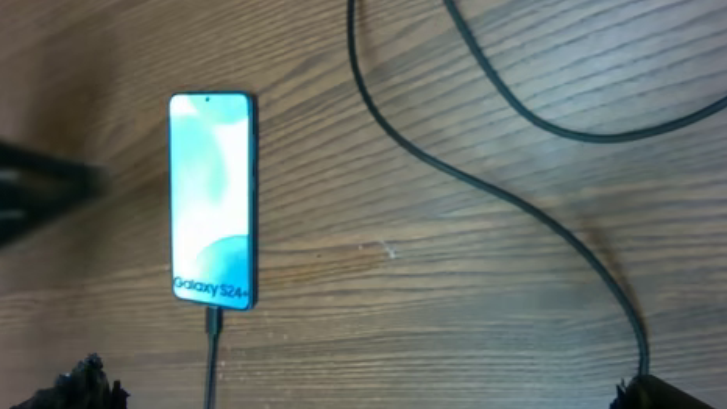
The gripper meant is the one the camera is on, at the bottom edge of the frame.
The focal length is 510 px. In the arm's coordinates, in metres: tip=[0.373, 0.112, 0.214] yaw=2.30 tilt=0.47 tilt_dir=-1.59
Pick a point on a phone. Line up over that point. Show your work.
Phone: pixel (212, 116)
Where the gripper would land: (510, 232)
Offset right in the picture ≈ -0.209 m
Offset up in the picture ≈ 0.073 m
Picture right, in the arm's axes = (cos(yaw), sin(yaw)) = (cos(2.30), sin(2.30)) = (-0.666, 0.746)
Picture up, in the arm's axes = (-sin(yaw), cos(yaw)) = (-0.746, -0.666)
Move = offset right · picture right + offset up · picture up = -0.209 · (-0.666, 0.746) + 0.073 · (-0.746, -0.666) = (0.085, -0.205) m
Target = tip + move = (0.373, 0.112) + (0.085, -0.205) = (0.458, -0.093) m
Distance to move = √(0.085² + (-0.205)²) = 0.222 m
Already lined up (within 0.02 m)? 0.222 ≥ 0.02, so no
